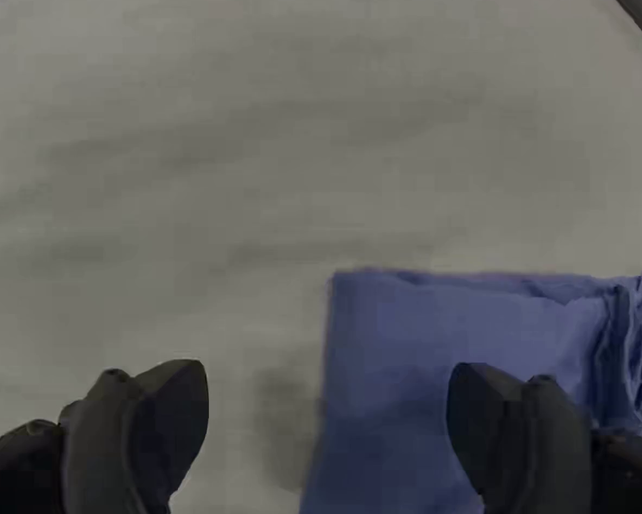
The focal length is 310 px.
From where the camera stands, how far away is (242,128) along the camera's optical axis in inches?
6.59

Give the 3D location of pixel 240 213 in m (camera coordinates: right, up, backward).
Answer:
(-0.042, 0.023, -0.157)

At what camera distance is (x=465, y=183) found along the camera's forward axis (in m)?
0.176

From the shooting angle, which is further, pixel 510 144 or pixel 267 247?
pixel 510 144

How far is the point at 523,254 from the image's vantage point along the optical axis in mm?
171

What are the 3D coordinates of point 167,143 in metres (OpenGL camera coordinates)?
(-0.091, 0.065, -0.160)

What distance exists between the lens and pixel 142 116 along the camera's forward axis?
16.2cm

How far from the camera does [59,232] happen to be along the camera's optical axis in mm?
141

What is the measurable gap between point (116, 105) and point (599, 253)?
14.75 inches

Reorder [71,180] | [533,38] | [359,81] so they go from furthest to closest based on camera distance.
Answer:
[533,38]
[359,81]
[71,180]

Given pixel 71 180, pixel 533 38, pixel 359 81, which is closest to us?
pixel 71 180

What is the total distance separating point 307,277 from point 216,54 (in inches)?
6.56

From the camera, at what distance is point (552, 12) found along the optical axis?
0.883 feet

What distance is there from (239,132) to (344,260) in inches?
3.78

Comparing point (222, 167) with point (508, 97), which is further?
point (508, 97)

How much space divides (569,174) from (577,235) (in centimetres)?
5.4

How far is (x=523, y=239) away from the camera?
17.4 cm

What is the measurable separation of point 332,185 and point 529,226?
136 millimetres

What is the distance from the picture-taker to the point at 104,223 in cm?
14.7

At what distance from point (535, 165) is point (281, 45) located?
8.24 inches

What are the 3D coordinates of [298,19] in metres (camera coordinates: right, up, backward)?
(-0.019, 0.184, -0.193)

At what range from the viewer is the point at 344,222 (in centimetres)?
16.3

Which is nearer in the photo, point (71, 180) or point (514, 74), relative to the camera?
point (71, 180)
